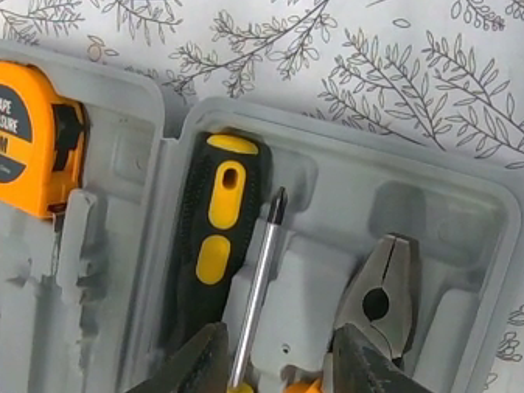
Prompt: Seen in this image, does the gripper lie left or right of the tape measure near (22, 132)?
Response: right

Prompt: If the gripper travels 2 inches the way it's pointing, do its fingertips pass the point level with the tape measure?
Response: no

